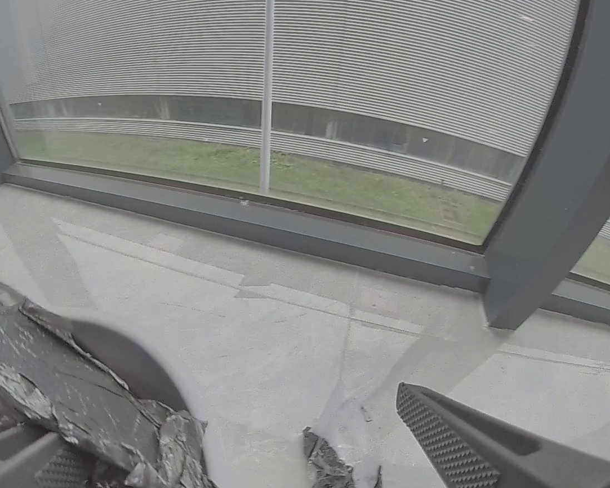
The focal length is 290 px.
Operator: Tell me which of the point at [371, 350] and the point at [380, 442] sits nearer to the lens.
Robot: It looks like the point at [380, 442] is nearer.
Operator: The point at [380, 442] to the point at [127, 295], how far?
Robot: About 45.8 centimetres.
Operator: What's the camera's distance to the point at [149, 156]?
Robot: Close to 59.8 centimetres.
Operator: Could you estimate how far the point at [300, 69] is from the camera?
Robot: Estimated at 43.9 centimetres.
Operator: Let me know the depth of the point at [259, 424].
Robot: It's 32.9 centimetres away.
